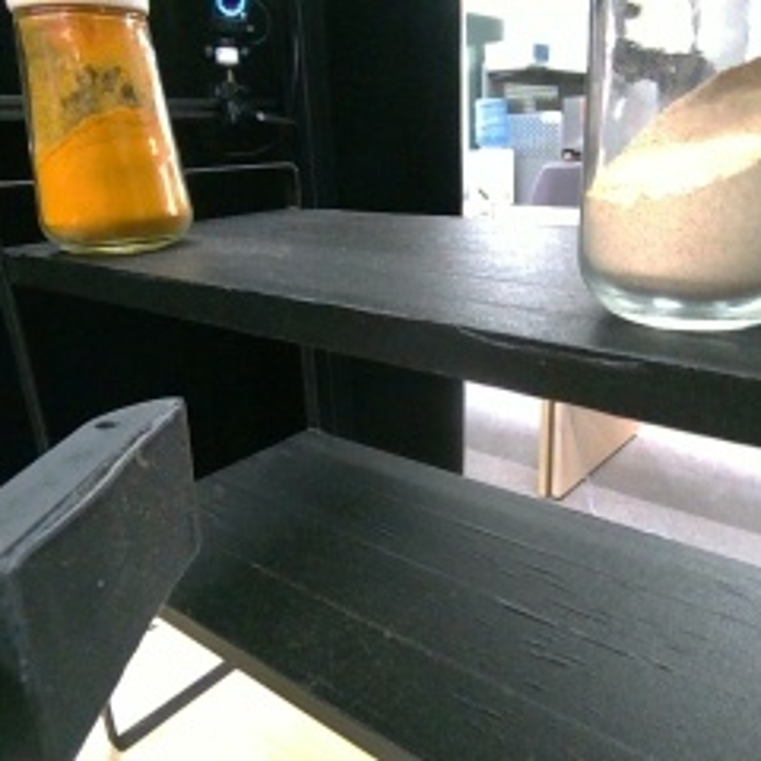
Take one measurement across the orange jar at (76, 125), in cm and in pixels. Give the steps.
True span ~ 5.2 cm
Endpoints: (26, 133), (167, 112)
Apparent span = sqrt((167 - 26)**2 + (133 - 112)**2) = 143 px
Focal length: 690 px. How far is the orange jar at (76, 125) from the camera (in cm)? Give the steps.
Depth = focal length * true span / apparent span = 690 * 5.2 / 143 = 25.1 cm
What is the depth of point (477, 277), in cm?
21.3
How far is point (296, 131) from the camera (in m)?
1.307
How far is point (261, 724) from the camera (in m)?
0.418
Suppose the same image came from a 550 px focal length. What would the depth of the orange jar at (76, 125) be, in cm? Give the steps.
Depth = focal length * true span / apparent span = 550 * 5.2 / 143 = 20.0 cm
